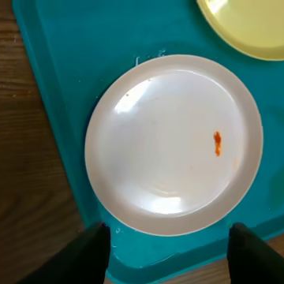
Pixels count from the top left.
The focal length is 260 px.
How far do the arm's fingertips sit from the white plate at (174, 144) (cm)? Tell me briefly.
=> Around 17.9 cm to the white plate at (174, 144).
